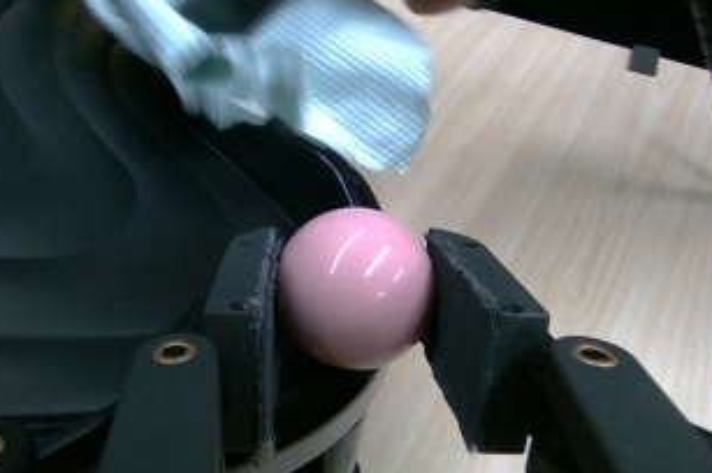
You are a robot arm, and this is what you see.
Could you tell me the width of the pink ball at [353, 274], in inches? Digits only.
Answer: 1.1
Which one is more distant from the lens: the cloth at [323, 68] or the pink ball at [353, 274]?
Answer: cloth
